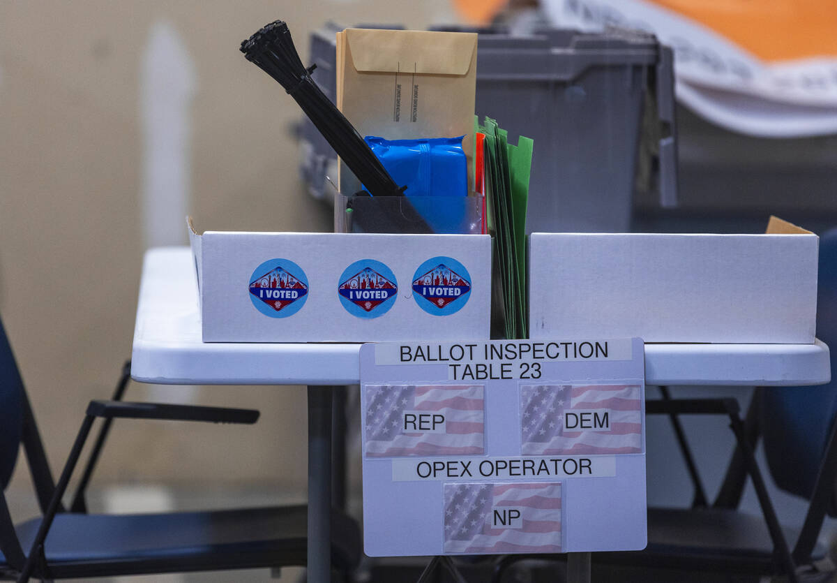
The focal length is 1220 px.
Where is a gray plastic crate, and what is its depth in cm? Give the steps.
Position in the image: (566, 119)
Edges: (314, 61), (674, 142)
Span in pixels = sqrt((674 - 314)**2 + (142 - 61)**2) = 369 px
Physical span ~ 60.0 cm
Depth = focal length * physical span / span in pixels = 1220 * 60.0 / 369 = 198.4 cm
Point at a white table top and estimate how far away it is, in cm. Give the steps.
Position in the image: (336, 363)
Edges: (135, 332), (828, 373)
Span in pixels = sqrt((828 - 135)**2 + (373 - 332)**2) = 694 px
Physical span ~ 73.6 cm
Depth = focal length * physical span / span in pixels = 1220 * 73.6 / 694 = 129.4 cm
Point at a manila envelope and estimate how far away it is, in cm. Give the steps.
Position in the image: (406, 87)
Edges: (337, 79), (474, 96)
Span in pixels = sqrt((474 - 337)**2 + (96 - 79)**2) = 138 px
Physical span ~ 15.7 cm
Depth = focal length * physical span / span in pixels = 1220 * 15.7 / 138 = 138.8 cm
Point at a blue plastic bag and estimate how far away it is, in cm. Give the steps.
Position in the image: (424, 164)
Edges: (364, 139), (467, 176)
Span in pixels = sqrt((467 - 364)**2 + (176 - 139)**2) = 109 px
Physical span ~ 12.2 cm
Depth = focal length * physical span / span in pixels = 1220 * 12.2 / 109 = 136.6 cm
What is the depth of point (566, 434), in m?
1.302
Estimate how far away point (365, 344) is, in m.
1.280
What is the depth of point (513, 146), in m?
1.339
